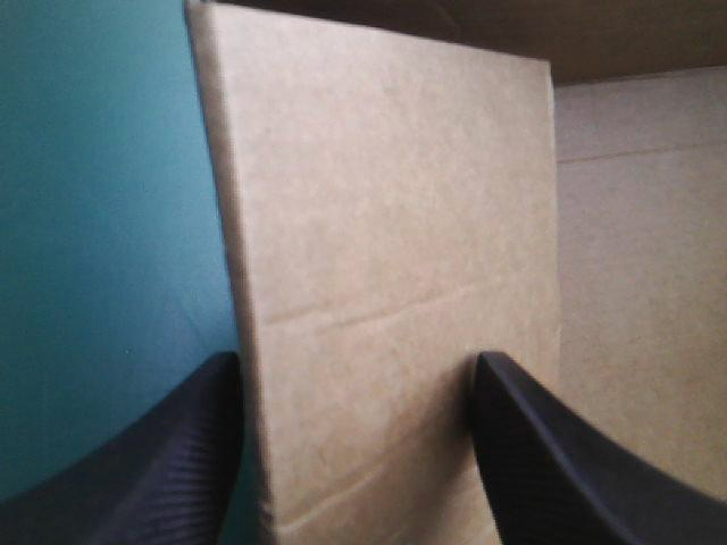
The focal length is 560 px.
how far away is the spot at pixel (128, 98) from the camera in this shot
372 millimeters
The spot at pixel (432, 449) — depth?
115 millimeters
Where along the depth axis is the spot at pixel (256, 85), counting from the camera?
75 millimeters
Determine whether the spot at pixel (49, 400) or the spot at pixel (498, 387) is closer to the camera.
The spot at pixel (498, 387)
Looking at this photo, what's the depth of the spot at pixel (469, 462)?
128 millimeters
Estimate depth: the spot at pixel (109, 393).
307 millimeters
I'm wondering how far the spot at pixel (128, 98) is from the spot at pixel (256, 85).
335 millimeters
